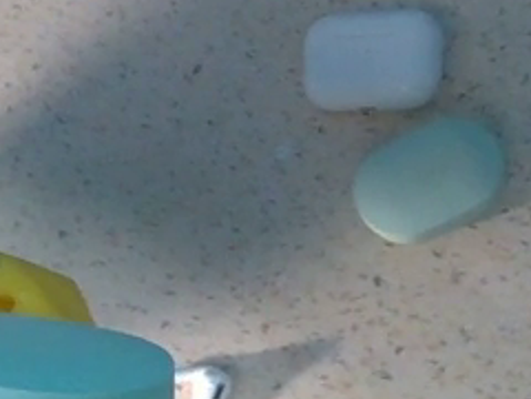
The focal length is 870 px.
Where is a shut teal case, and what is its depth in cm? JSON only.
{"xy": [430, 178], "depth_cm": 34.0}
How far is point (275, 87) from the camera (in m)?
0.408
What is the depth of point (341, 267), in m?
0.370
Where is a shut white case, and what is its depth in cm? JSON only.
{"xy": [375, 58], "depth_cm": 37.0}
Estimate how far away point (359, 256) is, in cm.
36.8
